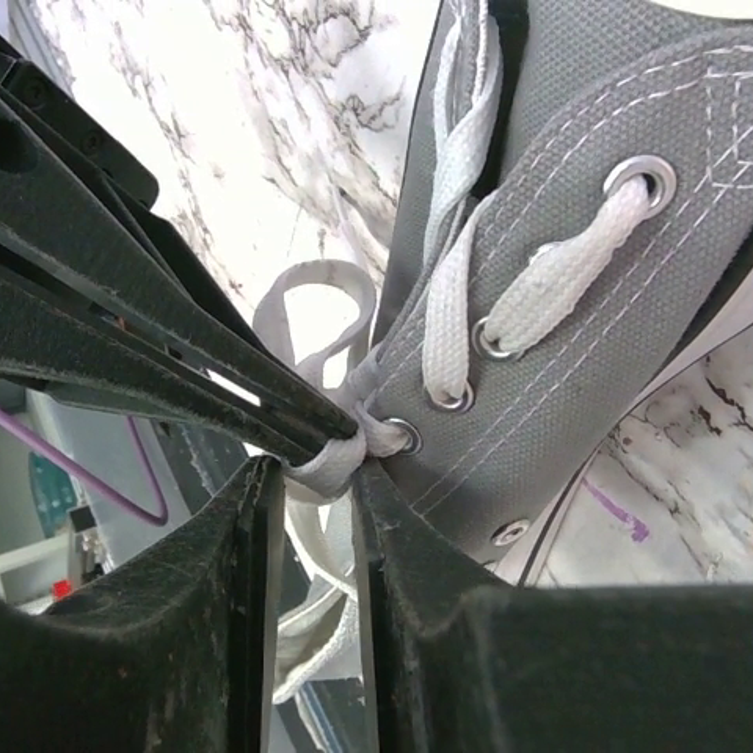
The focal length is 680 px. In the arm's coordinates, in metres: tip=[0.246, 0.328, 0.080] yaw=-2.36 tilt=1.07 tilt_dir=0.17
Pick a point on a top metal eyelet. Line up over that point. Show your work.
Top metal eyelet: at (648, 168)
Going straight down, the gripper lands at: (528, 401)
Gap right in the picture ≈ 0.056 m
Gap up in the picture ≈ 0.064 m
Picture right, in the arm's axes = (cos(yaw), sin(yaw)) = (cos(-2.36), sin(-2.36)) = (-0.710, -0.704)
Picture up, in the arm's axes = (-sin(yaw), cos(yaw)) = (0.704, -0.710)
Move = gap right × picture right + gap up × picture up = 0.056 × (-0.710, -0.704) + 0.064 × (0.704, -0.710) = (0.005, -0.085) m
New position = tip + move = (0.246, 0.328) + (0.005, -0.085) = (0.251, 0.243) m
Distance to move = √(0.005² + (-0.085)²) = 0.085 m
Lined up before the move (within 0.02 m)? 0.085 ≥ 0.02, so no
